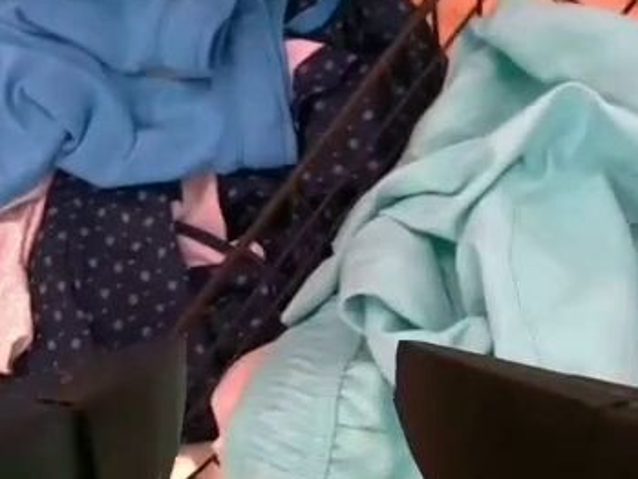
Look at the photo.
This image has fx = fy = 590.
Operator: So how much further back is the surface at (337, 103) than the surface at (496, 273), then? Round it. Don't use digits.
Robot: ten centimetres
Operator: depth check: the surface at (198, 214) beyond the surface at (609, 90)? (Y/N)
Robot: Y
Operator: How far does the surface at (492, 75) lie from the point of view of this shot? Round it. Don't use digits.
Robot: twenty-six centimetres
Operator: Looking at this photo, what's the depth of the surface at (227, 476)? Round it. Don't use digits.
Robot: twenty-four centimetres
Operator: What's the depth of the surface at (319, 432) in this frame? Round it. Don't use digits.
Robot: twenty-four centimetres
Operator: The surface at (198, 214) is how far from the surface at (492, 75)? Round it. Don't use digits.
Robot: sixteen centimetres
